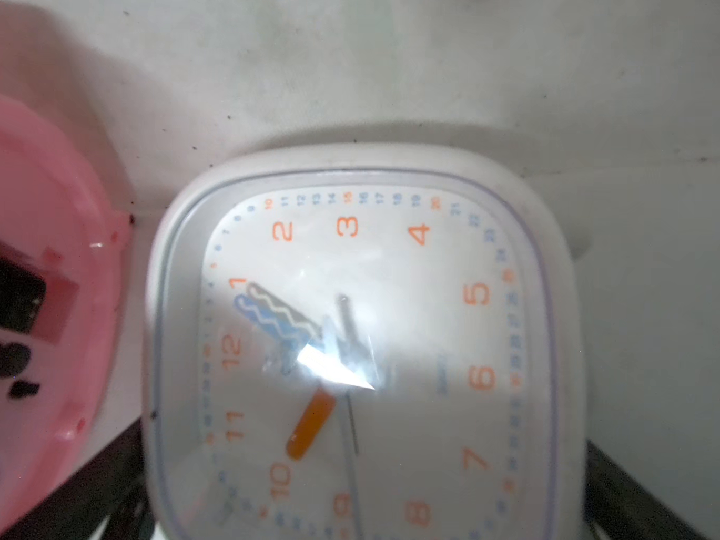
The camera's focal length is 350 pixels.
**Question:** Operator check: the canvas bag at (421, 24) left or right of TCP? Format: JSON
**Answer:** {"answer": "right"}

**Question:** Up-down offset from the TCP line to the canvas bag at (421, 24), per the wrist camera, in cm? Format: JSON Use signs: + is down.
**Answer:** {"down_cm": -8.9}

